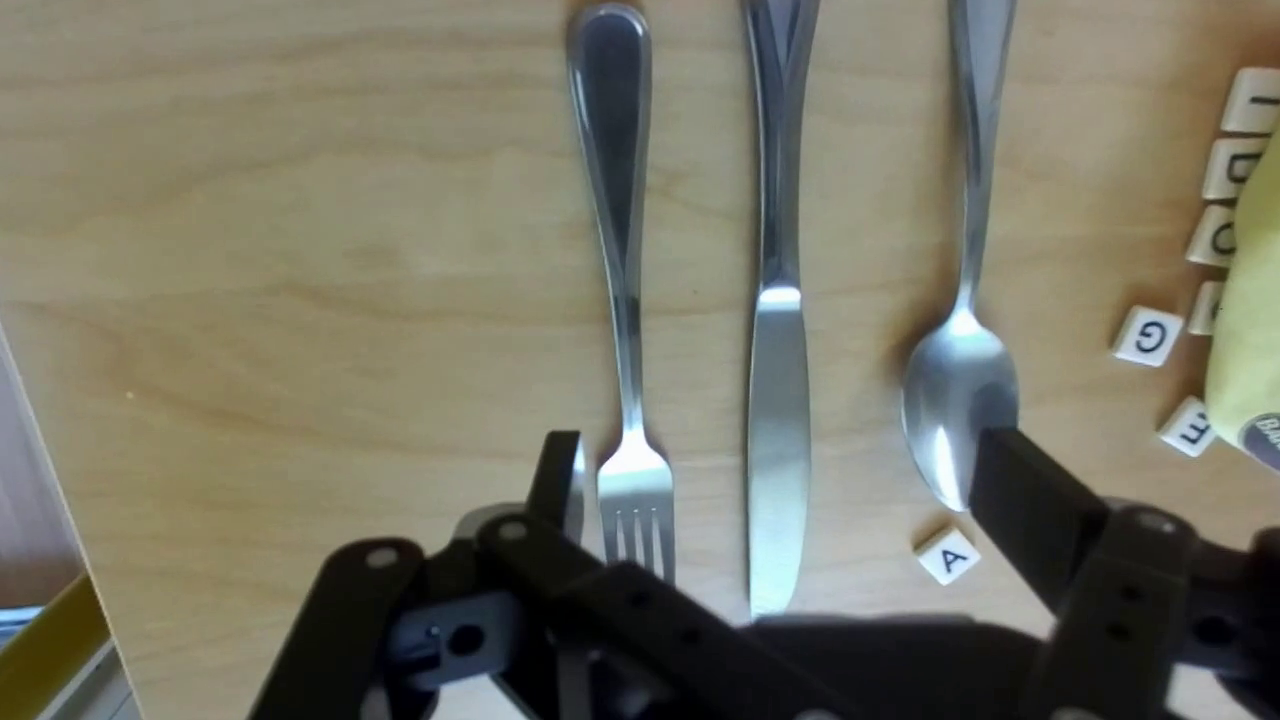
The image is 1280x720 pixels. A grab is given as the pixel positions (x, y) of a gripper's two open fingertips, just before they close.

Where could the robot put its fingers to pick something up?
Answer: [[834, 399], [1069, 378]]

